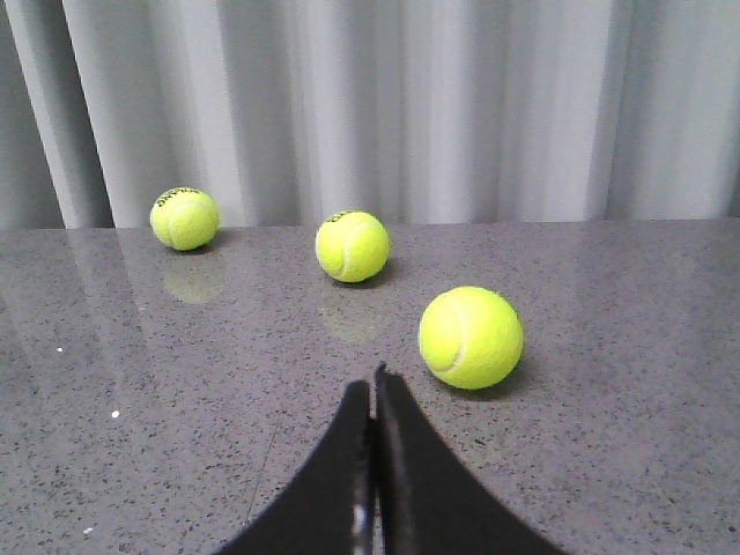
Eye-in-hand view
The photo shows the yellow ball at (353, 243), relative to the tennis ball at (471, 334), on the left.
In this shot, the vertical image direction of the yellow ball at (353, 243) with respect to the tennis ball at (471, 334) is up.
